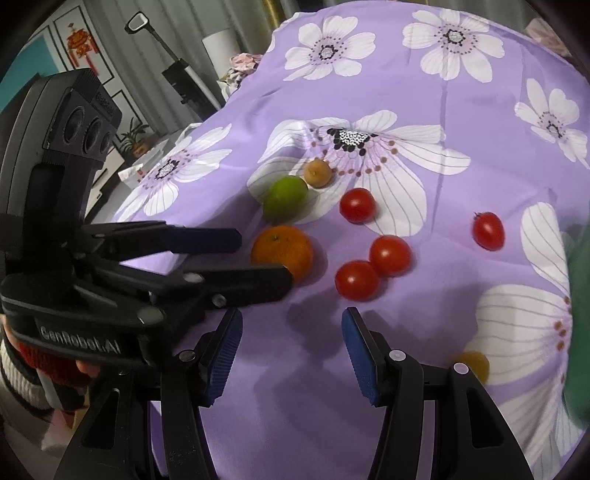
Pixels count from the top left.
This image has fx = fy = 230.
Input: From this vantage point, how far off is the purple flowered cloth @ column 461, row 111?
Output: 24.0 cm.
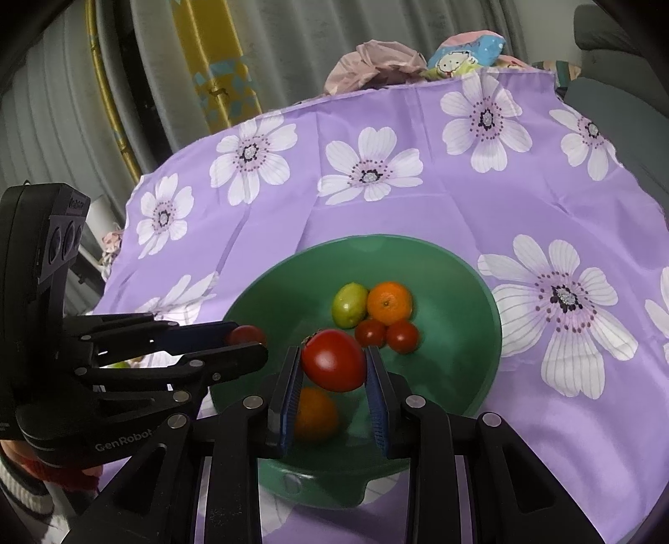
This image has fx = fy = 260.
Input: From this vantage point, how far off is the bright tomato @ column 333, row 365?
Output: 10.3 cm.
